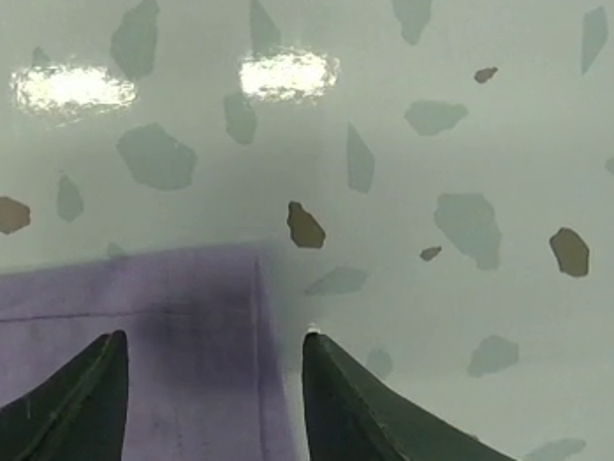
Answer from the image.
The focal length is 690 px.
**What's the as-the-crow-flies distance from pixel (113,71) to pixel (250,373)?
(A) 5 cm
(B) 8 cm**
B

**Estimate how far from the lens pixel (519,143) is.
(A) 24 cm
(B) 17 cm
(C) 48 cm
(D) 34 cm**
B

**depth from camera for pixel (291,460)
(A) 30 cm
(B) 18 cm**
B

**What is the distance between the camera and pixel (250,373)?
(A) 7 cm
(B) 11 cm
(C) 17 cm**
C

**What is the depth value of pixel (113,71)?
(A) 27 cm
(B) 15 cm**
B

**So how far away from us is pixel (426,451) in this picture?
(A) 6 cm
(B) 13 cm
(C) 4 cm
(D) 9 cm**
D

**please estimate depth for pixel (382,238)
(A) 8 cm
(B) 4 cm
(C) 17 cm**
C

